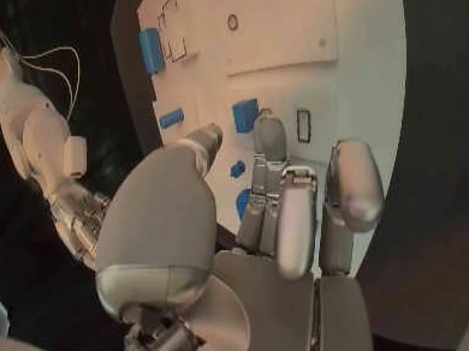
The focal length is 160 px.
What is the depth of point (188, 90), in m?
0.224
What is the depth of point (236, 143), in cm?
19.7
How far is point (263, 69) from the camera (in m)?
0.136
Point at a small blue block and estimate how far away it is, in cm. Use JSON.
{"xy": [149, 39], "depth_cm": 21.8}
